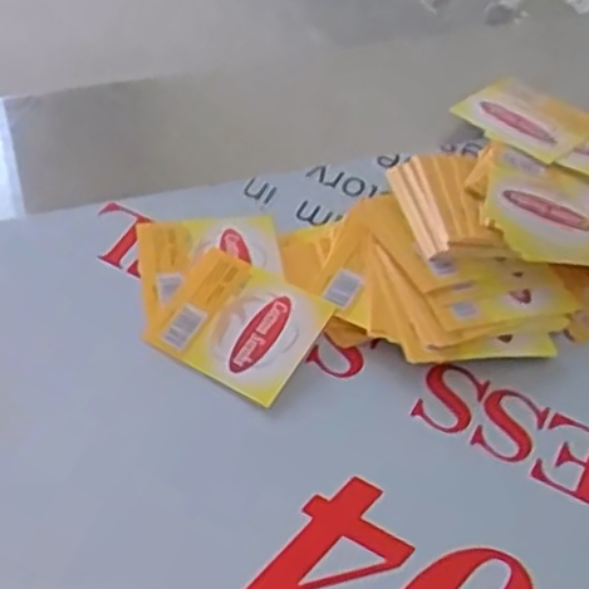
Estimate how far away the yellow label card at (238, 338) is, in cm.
24.8
